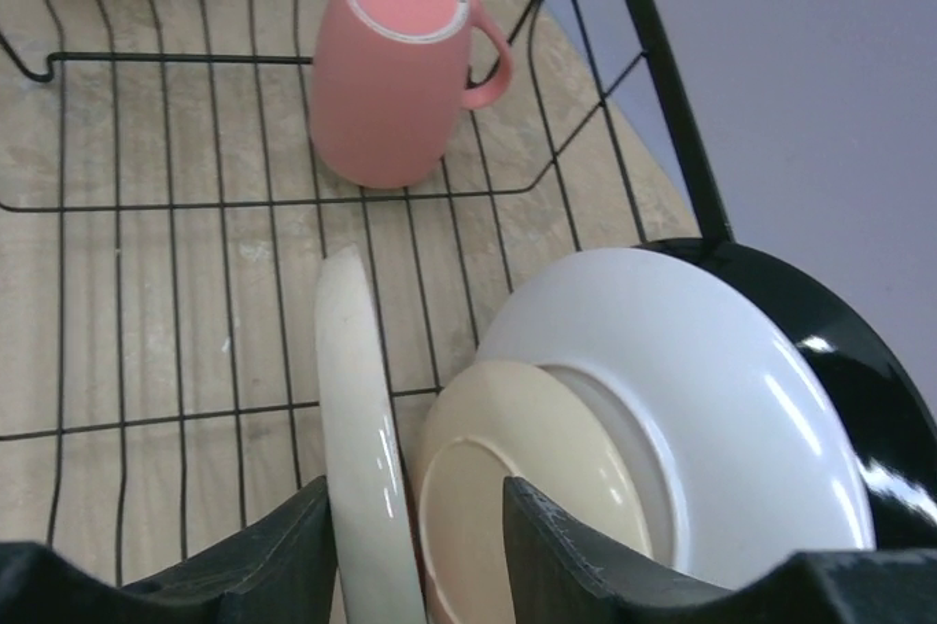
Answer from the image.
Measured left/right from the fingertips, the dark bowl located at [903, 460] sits 13 cm to the right.
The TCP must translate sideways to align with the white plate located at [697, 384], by 9 cm to the right.
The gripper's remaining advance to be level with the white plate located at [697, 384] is 4 cm.
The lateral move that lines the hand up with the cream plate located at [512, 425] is 3 cm to the right.
